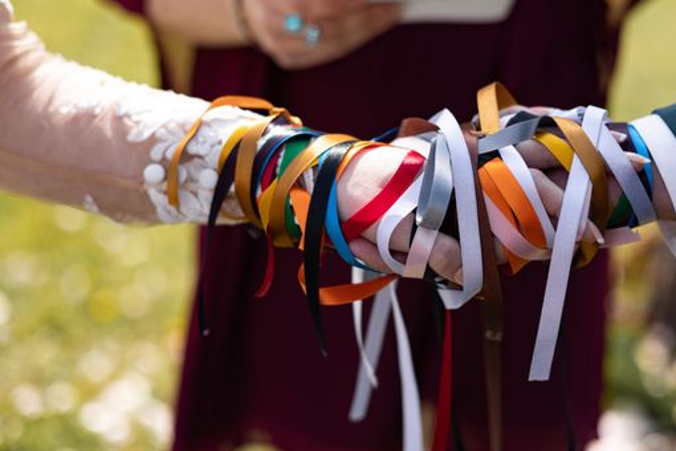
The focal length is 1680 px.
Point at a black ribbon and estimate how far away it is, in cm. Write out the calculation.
Position in the image: (317, 234)
Edges: (322, 353), (328, 149)
Apparent span = √((328 - 322)² + (353 - 149)²) = 204 px
Real span ≈ 12.0 cm
Distance from the camera = focal length · real span / apparent span = 1680 · 12.0 / 204 = 98.8 cm
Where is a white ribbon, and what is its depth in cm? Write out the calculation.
Position in the image: (563, 252)
Edges: (537, 380), (595, 106)
Apparent span = √((595 - 537)² + (380 - 106)²) = 280 px
Real span ≈ 16.2 cm
Distance from the camera = focal length · real span / apparent span = 1680 · 16.2 / 280 = 97.2 cm
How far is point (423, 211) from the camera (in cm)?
96.7
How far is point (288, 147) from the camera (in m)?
1.020
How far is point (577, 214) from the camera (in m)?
0.966
